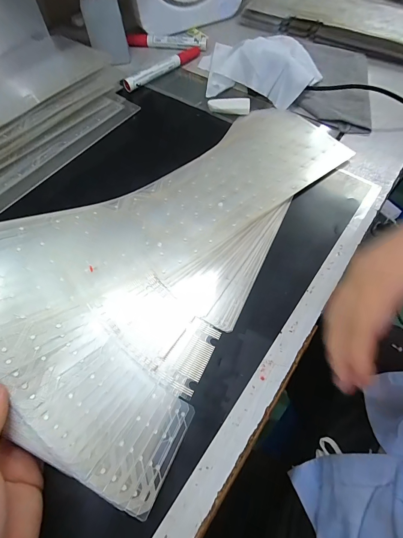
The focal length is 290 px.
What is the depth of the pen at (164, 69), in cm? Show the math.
Edges: (123, 87), (200, 49)
Real span across the view ≈ 12.9 cm
Span in the image = √((200 − 123)² + (87 − 49)²) = 86 px
Depth = focal length × real span ÷ span in the image = 290 × 12.9 ÷ 86 = 43.5 cm
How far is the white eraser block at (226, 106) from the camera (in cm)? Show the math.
Edges: (208, 106), (250, 106)
Real span across the view ≈ 5.6 cm
Span in the image = 250 − 208 = 42 px
Depth = focal length × real span ÷ span in the image = 290 × 5.6 ÷ 42 = 38.7 cm
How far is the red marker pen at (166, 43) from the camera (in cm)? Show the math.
Edges: (127, 41), (206, 42)
Real span across the view ≈ 12.8 cm
Span in the image = √((206 − 127)² + (42 − 41)²) = 79 px
Depth = focal length × real span ÷ span in the image = 290 × 12.8 ÷ 79 = 47.0 cm
